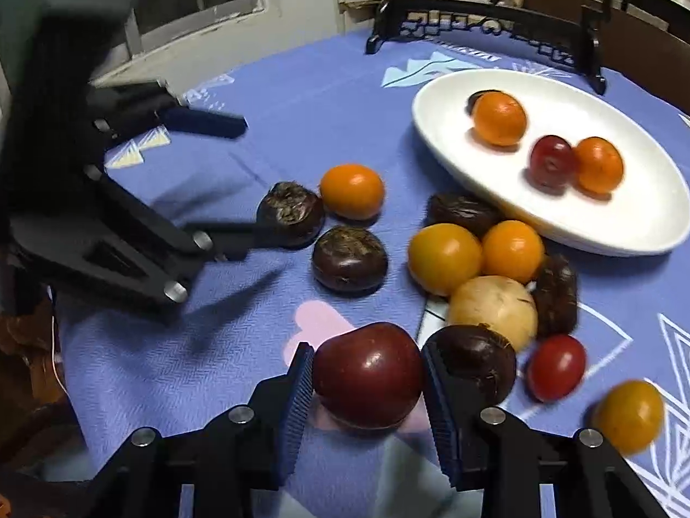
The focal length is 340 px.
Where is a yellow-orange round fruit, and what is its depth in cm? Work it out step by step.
Pixel: (443, 252)
Edges: (413, 278), (472, 235)
Apparent span = √((472 - 413)² + (278 - 235)²) = 73 px
Actual span ≈ 3.7 cm
Distance from the camera = focal length · actual span / apparent span = 340 · 3.7 / 73 = 17.2 cm
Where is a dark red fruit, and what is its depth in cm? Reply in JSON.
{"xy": [556, 366], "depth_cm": 12.5}
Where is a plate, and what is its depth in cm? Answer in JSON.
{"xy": [647, 216], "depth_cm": 20.3}
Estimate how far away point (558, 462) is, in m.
0.060
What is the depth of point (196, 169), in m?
0.264
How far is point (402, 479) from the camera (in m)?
0.119
